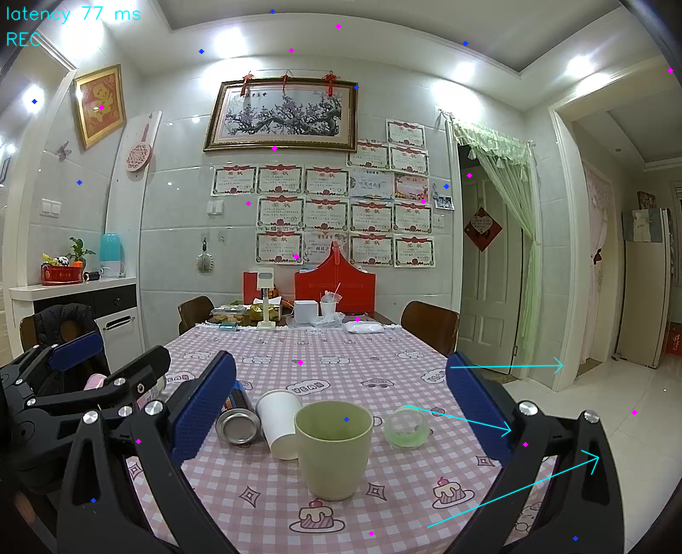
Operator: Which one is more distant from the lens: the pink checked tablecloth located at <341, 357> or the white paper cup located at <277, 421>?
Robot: the pink checked tablecloth
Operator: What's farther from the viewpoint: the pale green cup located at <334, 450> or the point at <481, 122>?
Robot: the point at <481, 122>
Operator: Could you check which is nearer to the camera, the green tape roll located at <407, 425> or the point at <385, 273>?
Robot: the green tape roll located at <407, 425>
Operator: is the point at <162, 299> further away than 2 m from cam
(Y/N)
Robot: N
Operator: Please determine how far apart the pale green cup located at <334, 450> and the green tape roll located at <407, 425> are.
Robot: 0.17 m
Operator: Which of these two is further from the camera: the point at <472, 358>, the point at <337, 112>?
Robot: the point at <472, 358>
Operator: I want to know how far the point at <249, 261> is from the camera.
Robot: 1.46 m
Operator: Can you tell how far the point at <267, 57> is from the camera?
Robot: 1.37 m
